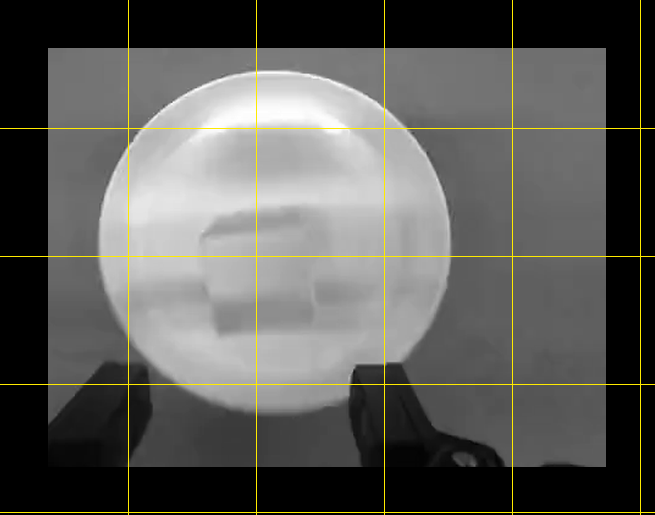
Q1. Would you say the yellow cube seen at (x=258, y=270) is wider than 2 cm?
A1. yes

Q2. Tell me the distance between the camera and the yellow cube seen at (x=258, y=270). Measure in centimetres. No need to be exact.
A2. 22 cm

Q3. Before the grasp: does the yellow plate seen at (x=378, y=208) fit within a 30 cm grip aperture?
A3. yes

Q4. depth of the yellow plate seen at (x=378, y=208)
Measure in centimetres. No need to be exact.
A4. 26 cm

